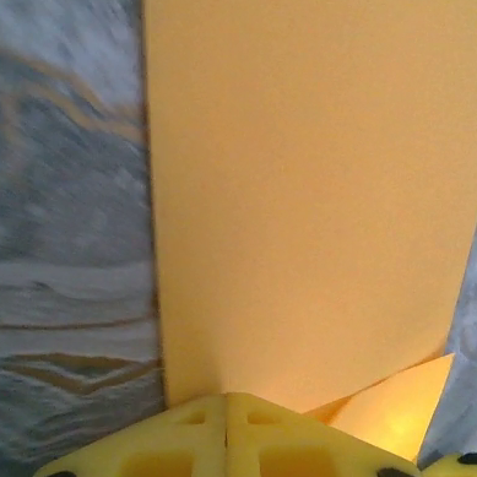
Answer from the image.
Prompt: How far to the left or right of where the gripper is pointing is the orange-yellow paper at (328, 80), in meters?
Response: right by 0.019 meters

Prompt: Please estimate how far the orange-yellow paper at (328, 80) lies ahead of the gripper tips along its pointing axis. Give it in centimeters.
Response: approximately 2.3 centimeters

